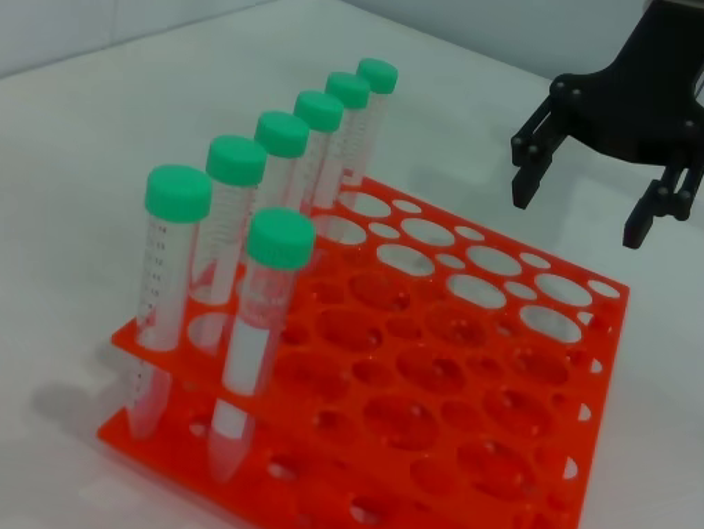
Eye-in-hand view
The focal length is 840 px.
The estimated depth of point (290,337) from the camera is 337 millimetres.
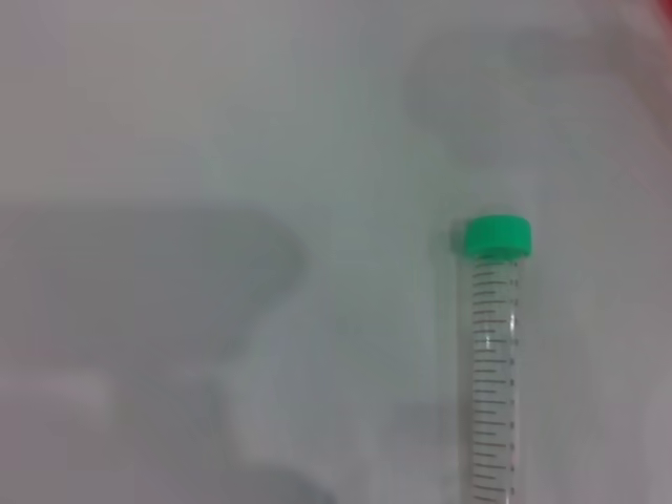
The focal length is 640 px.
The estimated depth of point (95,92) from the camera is 212 millimetres.
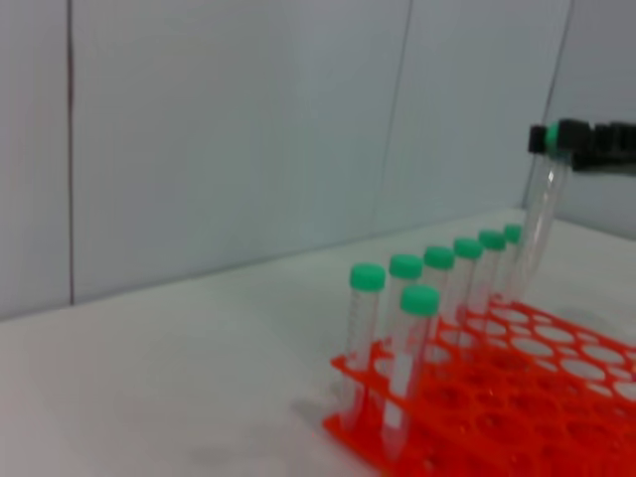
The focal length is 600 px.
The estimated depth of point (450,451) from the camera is 365 millimetres.
